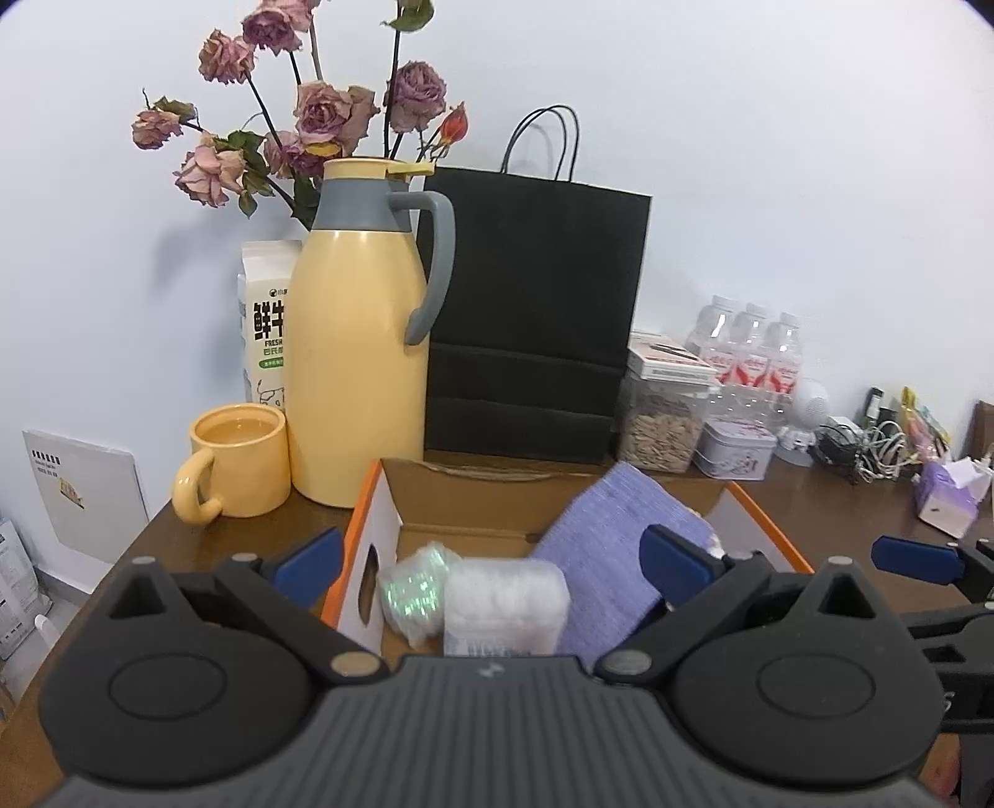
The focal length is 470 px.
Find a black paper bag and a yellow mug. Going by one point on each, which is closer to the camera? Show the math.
Black paper bag: at (529, 335), depth ≈ 52.0 cm
Yellow mug: at (236, 472), depth ≈ 36.0 cm
Comparison: 36.0 < 52.0
Closer to the camera: yellow mug
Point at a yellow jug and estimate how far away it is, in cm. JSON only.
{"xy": [360, 301], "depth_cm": 35.8}
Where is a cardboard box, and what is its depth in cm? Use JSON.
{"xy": [481, 511], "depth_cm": 39.9}
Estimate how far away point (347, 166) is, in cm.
33.3
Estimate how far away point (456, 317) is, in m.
0.515
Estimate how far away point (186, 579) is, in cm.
8.1
